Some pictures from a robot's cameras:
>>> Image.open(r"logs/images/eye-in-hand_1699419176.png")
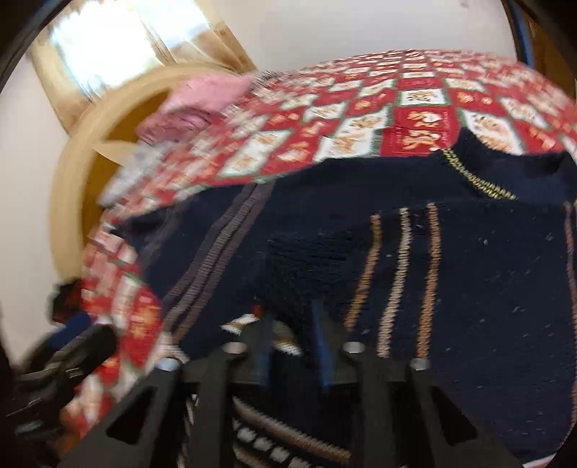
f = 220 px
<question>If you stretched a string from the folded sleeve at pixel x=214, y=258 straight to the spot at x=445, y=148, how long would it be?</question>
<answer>22.5 cm</answer>
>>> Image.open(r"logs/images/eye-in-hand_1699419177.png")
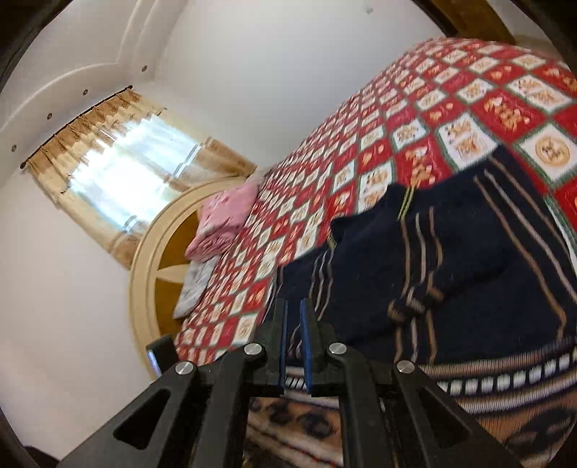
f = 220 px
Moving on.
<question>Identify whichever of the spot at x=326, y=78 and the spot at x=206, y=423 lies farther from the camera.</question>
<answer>The spot at x=326, y=78</answer>
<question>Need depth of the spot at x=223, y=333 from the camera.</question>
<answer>57.4 cm</answer>
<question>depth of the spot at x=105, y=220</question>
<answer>120.0 cm</answer>
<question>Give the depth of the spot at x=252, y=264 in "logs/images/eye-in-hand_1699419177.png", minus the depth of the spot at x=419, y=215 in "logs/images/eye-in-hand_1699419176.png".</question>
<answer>59.6 cm</answer>
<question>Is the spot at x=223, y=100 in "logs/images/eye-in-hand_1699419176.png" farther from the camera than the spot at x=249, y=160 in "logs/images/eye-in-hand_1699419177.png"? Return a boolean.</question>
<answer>False</answer>
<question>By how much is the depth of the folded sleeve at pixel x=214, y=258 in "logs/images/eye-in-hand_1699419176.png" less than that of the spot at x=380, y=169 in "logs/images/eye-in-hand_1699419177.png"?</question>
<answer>20.7 cm</answer>
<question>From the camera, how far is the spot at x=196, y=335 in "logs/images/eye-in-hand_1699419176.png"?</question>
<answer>13.5 cm</answer>
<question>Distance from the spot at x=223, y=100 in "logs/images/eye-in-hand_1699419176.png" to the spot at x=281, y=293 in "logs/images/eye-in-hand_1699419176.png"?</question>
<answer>83.0 cm</answer>
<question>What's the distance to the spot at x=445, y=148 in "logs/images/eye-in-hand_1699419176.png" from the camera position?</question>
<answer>14.7 cm</answer>
